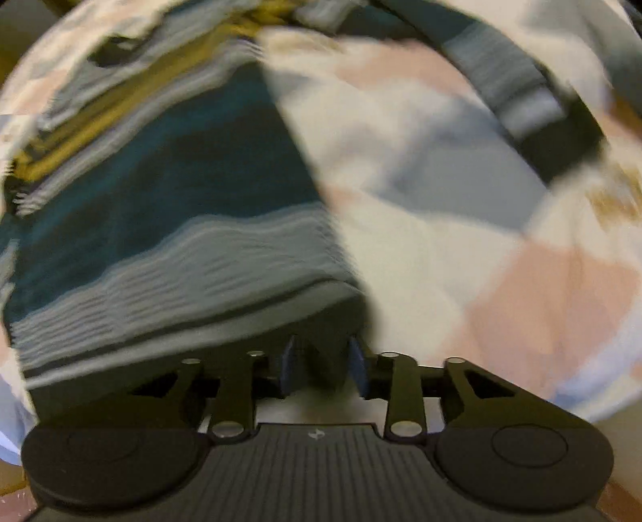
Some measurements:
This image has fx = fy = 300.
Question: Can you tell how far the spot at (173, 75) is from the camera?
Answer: 11.3 in

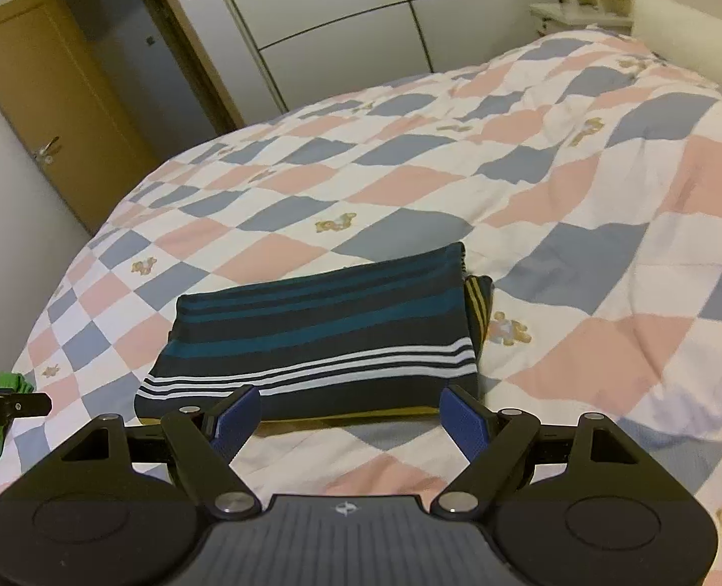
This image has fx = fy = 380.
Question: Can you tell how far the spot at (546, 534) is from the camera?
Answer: 1.8 in

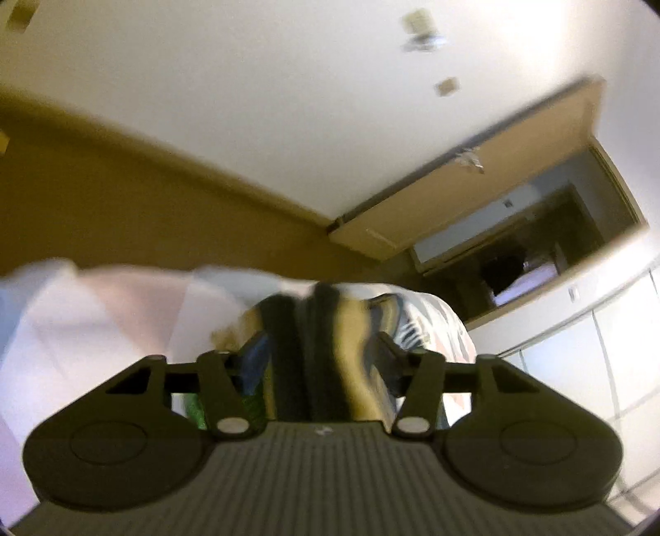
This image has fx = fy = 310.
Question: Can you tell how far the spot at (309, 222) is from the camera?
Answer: 68.0 in

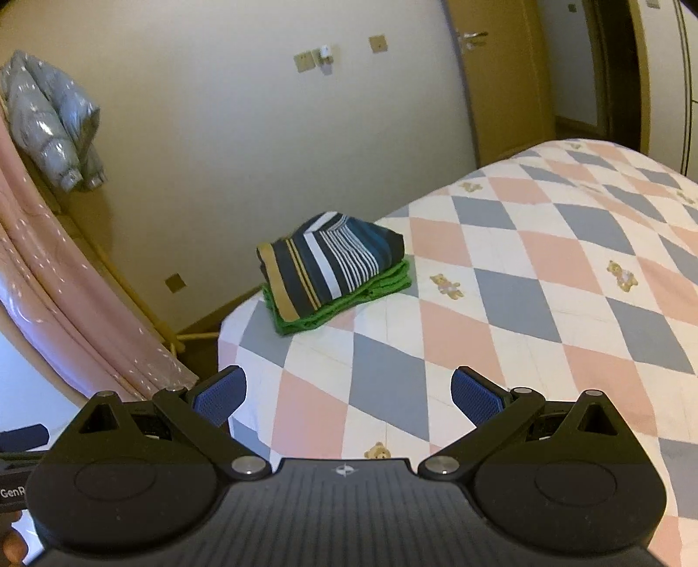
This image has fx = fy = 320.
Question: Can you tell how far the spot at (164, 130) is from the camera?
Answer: 43.6 in

